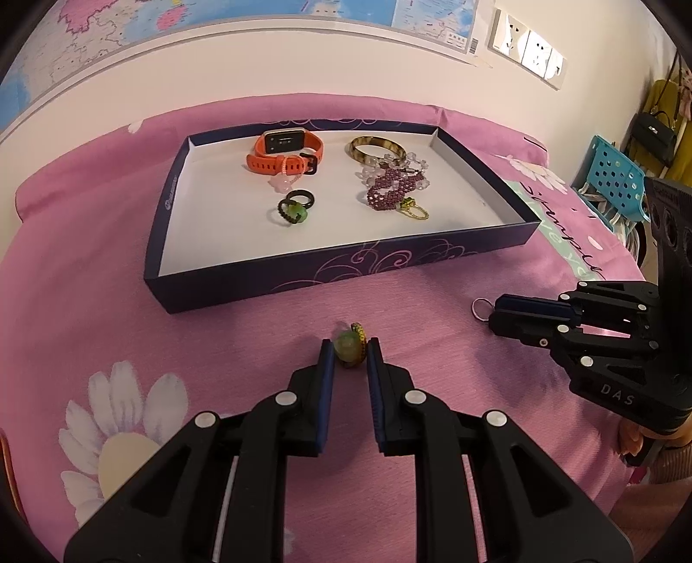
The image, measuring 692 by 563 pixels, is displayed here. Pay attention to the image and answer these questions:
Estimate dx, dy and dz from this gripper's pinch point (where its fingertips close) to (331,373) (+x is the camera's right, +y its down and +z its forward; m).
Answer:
(-0.006, 0.002, -0.031)

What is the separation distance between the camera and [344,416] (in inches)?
4.35

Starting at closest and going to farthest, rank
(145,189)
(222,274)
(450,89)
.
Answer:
(222,274)
(145,189)
(450,89)

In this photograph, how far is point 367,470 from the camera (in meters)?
0.096

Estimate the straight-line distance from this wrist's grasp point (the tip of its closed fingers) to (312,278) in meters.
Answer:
0.043

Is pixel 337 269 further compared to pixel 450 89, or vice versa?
pixel 450 89

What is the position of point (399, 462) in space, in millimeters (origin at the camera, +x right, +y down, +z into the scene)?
(23, 83, 99)

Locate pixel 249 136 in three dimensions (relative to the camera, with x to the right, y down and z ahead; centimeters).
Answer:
(-10.0, -14.4, 22.8)

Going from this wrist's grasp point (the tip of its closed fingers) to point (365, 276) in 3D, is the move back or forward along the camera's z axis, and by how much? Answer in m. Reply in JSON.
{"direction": "forward", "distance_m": 0.032}

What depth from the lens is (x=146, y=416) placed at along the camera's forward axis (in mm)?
89

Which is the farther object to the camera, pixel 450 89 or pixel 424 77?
pixel 450 89

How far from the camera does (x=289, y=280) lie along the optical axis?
0.458 feet

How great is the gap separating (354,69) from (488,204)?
0.244 metres

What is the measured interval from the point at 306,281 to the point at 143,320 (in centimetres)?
10.2

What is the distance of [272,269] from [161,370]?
0.081 meters

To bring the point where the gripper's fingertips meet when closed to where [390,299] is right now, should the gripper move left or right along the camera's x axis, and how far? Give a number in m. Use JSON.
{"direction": "right", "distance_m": 0.025}

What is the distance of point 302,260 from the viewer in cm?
13.0

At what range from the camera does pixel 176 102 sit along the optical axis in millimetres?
224

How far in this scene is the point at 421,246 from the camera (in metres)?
0.155

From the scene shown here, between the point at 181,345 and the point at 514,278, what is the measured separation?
0.766ft

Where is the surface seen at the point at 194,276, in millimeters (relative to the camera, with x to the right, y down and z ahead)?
(-74, -1, 112)

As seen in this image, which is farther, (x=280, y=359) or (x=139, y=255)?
(x=139, y=255)

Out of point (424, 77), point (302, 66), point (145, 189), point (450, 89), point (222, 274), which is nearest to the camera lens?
point (222, 274)

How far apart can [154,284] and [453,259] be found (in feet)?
0.623

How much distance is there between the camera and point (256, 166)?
8.14 inches

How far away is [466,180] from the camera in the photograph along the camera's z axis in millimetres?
269

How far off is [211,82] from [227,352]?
12.37 inches
